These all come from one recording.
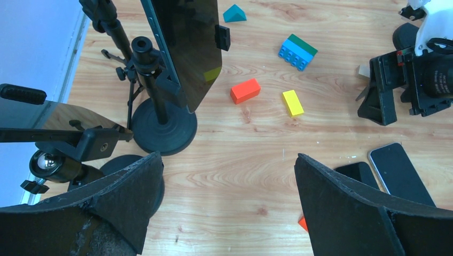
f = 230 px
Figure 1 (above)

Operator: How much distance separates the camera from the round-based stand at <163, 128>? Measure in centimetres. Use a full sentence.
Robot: The depth of the round-based stand at <163, 128> is 38.8 centimeters.
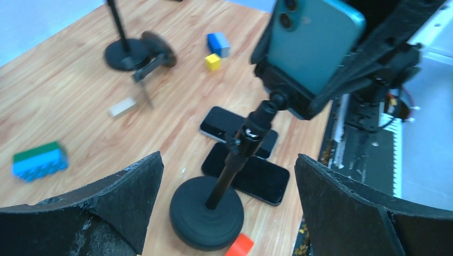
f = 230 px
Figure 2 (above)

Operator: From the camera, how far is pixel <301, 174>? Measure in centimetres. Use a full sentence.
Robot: The depth at pixel <301, 174> is 13.4 centimeters.
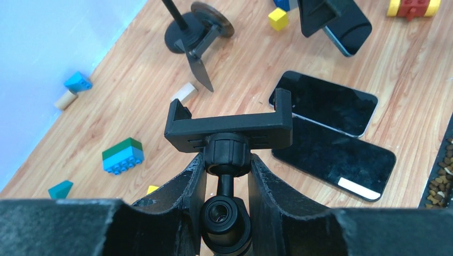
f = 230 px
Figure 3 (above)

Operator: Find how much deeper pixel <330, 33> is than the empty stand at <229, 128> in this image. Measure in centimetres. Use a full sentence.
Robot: From the camera, pixel <330, 33> is more distant than the empty stand at <229, 128> by 18.3 centimeters.
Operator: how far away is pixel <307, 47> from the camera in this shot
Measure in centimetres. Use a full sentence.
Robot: From the viewpoint of this photo, pixel <307, 47> is 40.0 centimeters away.
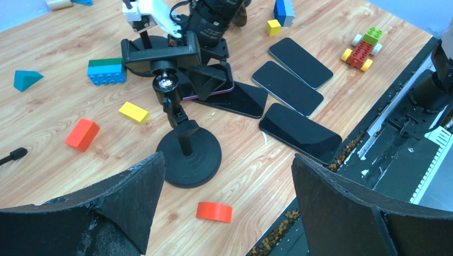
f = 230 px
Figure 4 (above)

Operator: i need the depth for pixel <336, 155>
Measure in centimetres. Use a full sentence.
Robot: The distance between the lens and pixel <336, 155> is 41.4 centimeters.
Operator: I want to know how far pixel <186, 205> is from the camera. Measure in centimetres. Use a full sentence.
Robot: Pixel <186, 205> sits 36.3 centimeters from the camera.
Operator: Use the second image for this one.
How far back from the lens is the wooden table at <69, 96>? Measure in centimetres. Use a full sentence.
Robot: The distance between the lens and the wooden table at <69, 96> is 47.6 centimeters.
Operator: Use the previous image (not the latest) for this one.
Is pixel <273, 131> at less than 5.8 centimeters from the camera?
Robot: no
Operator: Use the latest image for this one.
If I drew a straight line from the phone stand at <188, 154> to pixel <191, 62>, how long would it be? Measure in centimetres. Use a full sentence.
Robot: The phone stand at <188, 154> and pixel <191, 62> sit about 18.1 centimeters from each other.
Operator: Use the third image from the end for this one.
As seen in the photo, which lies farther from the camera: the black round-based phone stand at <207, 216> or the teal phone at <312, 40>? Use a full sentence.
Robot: Out of the black round-based phone stand at <207, 216> and the teal phone at <312, 40>, the one further from the camera is the black round-based phone stand.
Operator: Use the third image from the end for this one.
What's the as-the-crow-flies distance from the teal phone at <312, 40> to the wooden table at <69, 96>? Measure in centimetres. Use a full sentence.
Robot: In the real scene, the teal phone at <312, 40> and the wooden table at <69, 96> are separated by 49.6 centimeters, point to point.
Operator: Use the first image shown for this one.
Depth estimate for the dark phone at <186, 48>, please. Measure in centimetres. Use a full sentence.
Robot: The distance between the lens and the dark phone at <186, 48> is 17.5 centimeters.
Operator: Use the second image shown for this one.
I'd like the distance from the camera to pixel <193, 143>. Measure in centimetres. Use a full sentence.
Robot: Pixel <193, 143> lies at roughly 43.3 centimeters from the camera.
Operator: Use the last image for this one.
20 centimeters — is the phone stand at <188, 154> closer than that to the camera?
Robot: no
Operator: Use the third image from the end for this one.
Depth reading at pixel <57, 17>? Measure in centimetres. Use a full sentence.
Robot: The camera is separated from pixel <57, 17> by 58.9 centimeters.
